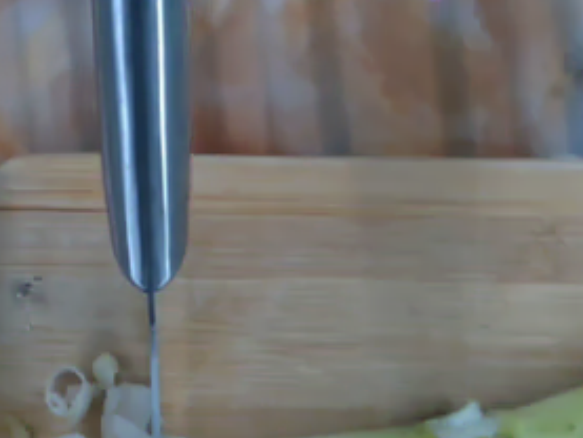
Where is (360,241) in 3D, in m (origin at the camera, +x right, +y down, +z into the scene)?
(0.022, 0.007, 0.304)

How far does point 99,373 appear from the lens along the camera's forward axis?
0.948 ft

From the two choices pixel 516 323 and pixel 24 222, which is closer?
pixel 24 222

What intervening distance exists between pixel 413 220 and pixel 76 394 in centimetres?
11.9

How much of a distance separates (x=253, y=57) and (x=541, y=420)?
0.479 feet

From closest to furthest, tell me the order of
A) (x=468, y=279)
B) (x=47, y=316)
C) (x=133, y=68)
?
(x=133, y=68)
(x=47, y=316)
(x=468, y=279)

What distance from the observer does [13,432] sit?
286 millimetres

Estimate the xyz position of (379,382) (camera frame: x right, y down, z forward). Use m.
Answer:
(0.027, 0.051, 0.303)

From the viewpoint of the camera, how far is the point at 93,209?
0.957 feet

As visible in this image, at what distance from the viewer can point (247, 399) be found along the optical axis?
0.30 metres

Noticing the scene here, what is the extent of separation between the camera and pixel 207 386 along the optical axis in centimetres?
29.4

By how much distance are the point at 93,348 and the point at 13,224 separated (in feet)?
0.15

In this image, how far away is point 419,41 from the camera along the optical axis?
32.6 centimetres

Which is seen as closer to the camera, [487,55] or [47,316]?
[47,316]

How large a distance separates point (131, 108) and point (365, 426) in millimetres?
176

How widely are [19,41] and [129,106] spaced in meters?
0.17

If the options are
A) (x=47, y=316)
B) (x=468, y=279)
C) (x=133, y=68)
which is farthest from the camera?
(x=468, y=279)

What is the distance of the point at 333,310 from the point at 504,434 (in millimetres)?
63

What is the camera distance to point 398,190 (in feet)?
1.01

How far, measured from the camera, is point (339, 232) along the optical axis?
303 mm

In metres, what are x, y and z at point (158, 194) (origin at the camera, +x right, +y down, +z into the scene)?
(-0.022, -0.004, 0.160)

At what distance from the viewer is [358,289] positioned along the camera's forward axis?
0.994ft
